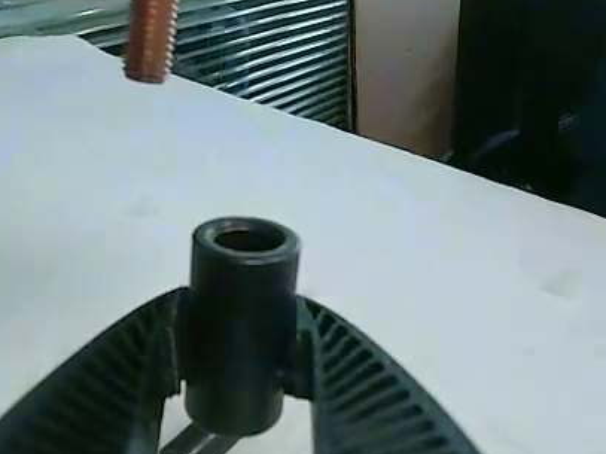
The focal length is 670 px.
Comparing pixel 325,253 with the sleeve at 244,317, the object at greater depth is pixel 325,253.
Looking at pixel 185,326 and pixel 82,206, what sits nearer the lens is pixel 185,326.
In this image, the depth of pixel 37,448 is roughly 8.8 cm.
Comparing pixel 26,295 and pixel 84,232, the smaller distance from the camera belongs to pixel 26,295.
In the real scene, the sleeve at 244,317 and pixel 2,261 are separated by 28.6 cm, point to point.
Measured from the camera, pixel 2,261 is 36.5 cm away.
